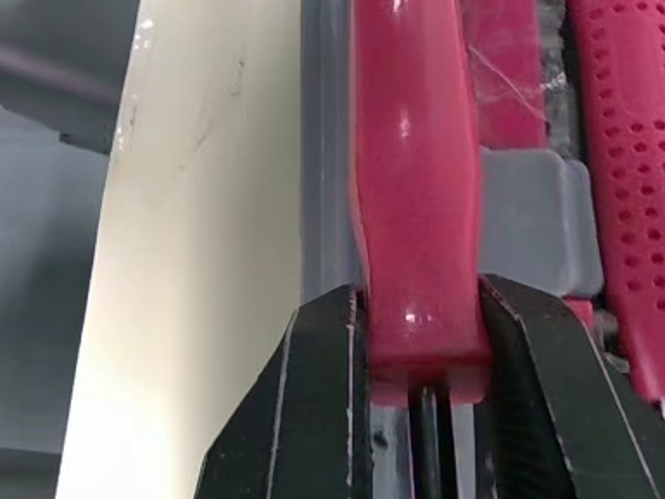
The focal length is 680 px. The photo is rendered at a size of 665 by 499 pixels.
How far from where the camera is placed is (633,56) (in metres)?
0.14

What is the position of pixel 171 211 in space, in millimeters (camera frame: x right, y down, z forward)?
(-37, -9, 158)

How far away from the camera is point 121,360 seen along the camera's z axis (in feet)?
0.50

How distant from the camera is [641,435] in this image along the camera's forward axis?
6.1cm

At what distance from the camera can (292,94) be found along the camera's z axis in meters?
0.16

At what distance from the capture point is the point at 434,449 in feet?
0.27

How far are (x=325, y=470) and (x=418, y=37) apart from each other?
0.243ft

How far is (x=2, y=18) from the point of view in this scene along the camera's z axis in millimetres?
273

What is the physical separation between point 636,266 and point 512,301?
0.196 feet

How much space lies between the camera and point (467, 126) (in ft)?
0.34

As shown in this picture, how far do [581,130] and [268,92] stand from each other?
0.07 metres

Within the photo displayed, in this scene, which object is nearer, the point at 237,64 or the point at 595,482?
the point at 595,482

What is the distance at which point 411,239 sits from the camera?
0.09m

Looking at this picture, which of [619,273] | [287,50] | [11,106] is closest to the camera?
[619,273]

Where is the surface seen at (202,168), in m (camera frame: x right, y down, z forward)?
(-0.030, -0.019, 0.158)

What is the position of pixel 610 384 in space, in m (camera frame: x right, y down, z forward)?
(0.027, 0.013, 0.066)

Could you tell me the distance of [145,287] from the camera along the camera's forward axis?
0.509 feet

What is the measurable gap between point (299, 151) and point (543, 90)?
0.170 feet

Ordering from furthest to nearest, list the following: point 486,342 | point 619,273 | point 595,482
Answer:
1. point 619,273
2. point 486,342
3. point 595,482

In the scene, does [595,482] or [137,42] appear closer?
[595,482]

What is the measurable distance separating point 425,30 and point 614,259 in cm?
5.9

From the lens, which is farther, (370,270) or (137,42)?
(137,42)
